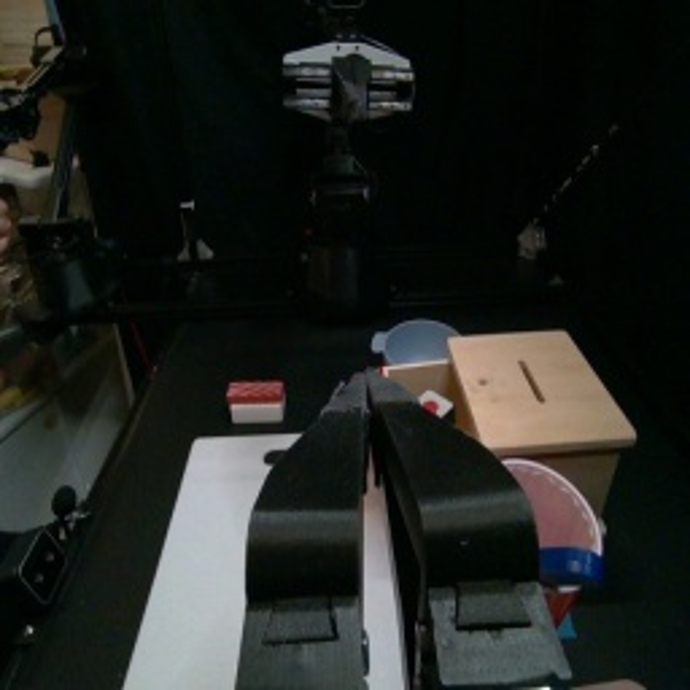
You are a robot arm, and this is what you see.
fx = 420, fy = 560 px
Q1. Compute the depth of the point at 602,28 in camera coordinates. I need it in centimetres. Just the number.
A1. 75.2

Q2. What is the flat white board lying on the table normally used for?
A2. It looks like a cutting board, which is normally used for chopping food on.

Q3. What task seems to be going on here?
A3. Possibly a robot tabletop manipulation task

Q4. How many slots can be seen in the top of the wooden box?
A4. There is one slot in the top of the wooden box.

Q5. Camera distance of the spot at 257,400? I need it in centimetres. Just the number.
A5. 58.9

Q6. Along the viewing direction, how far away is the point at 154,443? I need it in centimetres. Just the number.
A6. 56.4

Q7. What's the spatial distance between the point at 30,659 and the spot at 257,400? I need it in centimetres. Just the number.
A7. 30.7

